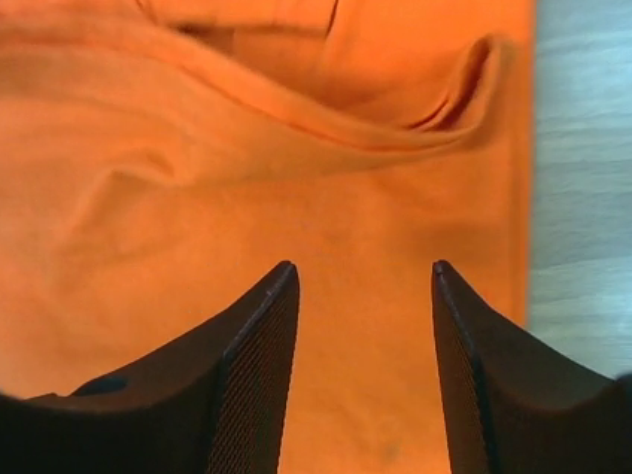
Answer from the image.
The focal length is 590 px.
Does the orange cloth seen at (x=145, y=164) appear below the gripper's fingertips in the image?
No
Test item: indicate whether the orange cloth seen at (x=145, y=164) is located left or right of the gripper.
Left
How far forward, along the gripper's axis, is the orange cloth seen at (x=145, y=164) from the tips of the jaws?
6.1 cm
